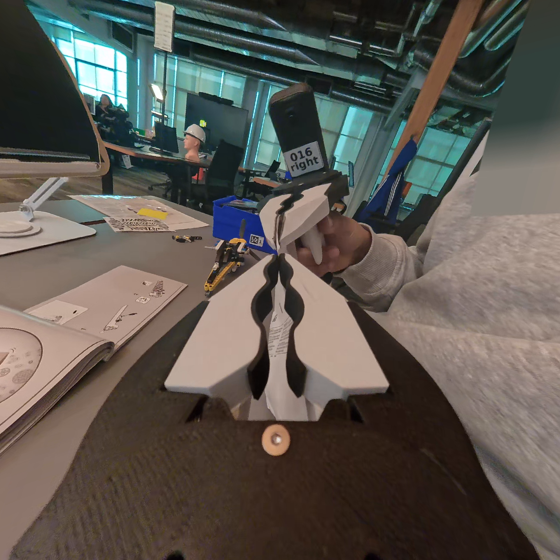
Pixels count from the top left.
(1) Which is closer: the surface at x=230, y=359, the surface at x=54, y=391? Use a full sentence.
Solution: Of the surface at x=230, y=359 and the surface at x=54, y=391, the lower depth value goes to the surface at x=230, y=359.
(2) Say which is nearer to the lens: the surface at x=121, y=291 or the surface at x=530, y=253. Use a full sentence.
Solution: Between the surface at x=121, y=291 and the surface at x=530, y=253, the one that comes first in depth is the surface at x=530, y=253.
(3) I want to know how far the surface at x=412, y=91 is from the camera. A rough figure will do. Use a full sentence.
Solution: Along the camera's viewing axis, the surface at x=412, y=91 is 354 centimeters out.
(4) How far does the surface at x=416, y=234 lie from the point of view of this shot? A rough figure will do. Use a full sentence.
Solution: Looking through the camera, the surface at x=416, y=234 is about 183 centimeters away.
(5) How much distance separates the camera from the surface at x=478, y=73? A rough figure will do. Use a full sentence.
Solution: The camera's distance to the surface at x=478, y=73 comes out to 300 centimeters.
